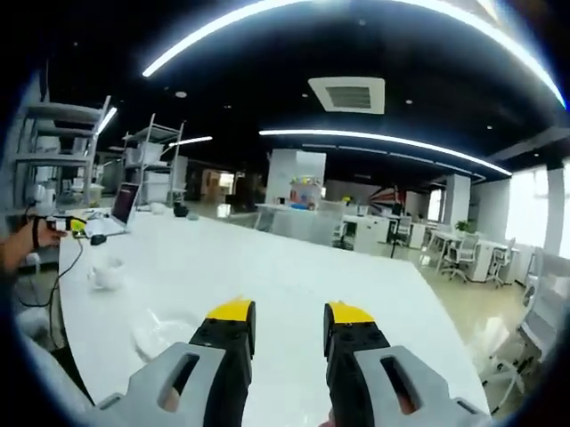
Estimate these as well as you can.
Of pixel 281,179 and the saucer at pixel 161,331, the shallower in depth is the saucer at pixel 161,331.
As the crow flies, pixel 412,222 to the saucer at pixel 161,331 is 19 ft.
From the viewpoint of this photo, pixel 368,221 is 10 ft away.
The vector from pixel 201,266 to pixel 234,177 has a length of 17 ft.
